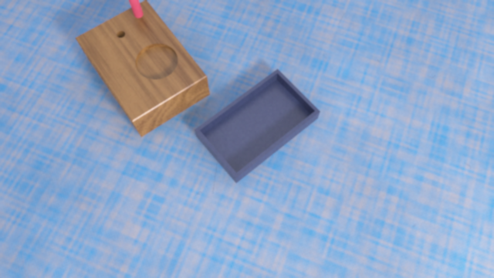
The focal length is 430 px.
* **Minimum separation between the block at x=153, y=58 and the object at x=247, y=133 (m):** 0.018
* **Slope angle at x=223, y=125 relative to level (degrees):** 1
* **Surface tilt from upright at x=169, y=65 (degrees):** 90
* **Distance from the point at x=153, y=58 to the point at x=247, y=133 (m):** 0.075
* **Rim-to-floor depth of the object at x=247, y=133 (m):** 0.008
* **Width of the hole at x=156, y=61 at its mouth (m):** 0.026
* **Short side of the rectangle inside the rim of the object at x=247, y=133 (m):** 0.035
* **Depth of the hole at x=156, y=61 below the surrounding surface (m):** 0.004
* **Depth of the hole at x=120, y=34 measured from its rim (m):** 0.005
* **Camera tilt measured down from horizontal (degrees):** 67
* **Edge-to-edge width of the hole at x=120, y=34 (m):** 0.005
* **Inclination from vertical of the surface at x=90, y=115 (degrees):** 90
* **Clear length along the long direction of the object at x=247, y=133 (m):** 0.063
